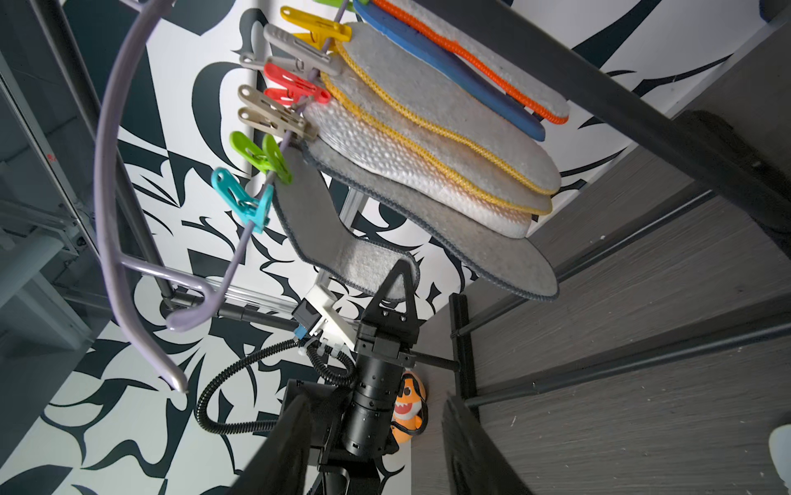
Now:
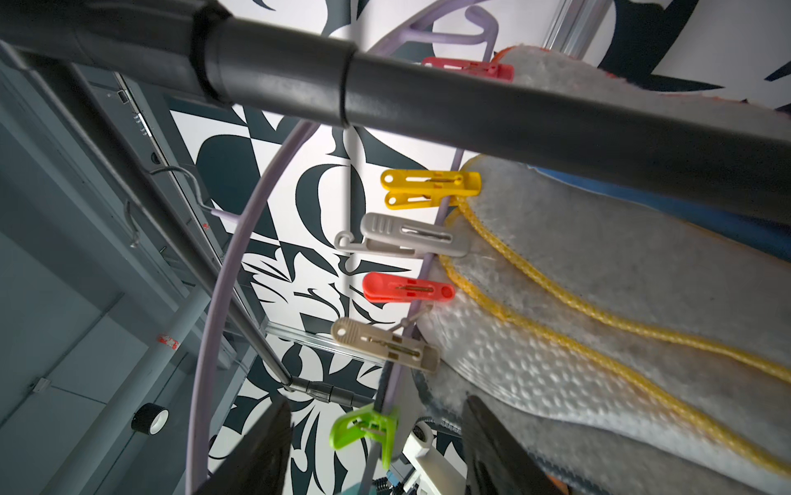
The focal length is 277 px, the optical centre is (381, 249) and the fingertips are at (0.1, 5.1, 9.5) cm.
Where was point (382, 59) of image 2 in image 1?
out of view
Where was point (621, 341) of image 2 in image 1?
[422, 135]
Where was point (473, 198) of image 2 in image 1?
[346, 43]
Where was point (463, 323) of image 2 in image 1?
[335, 117]
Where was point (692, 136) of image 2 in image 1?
out of view
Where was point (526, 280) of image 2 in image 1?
[374, 95]
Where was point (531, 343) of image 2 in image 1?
[376, 137]
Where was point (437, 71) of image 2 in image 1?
out of view
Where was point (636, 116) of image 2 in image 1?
out of view
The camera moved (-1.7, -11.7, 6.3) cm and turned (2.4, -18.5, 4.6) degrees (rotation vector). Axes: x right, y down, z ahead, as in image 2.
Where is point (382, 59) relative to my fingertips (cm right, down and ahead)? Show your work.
Match in image 1: out of view, so can't triangulate
Depth: about 9.1 cm
Right of the camera: about 0.0 cm
Down from the camera: about -5.8 cm
Offset = (right, down, depth) - fingertips = (0.0, -5.8, 9.1) - (0.1, 5.1, 9.5) = (-0.1, -10.9, -0.4) cm
Between the fingers? no
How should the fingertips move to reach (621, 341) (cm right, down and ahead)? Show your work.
Match in image 1: (422, 135)
Lens distortion: small, but non-square pixels can throw off triangulation
Depth: about 13.2 cm
Right of the camera: about 11.5 cm
Down from the camera: about 4.1 cm
Offset = (right, down, depth) - fingertips = (11.5, 4.1, 13.2) - (0.1, 5.1, 9.5) = (11.4, -1.0, 3.7) cm
Between the fingers? no
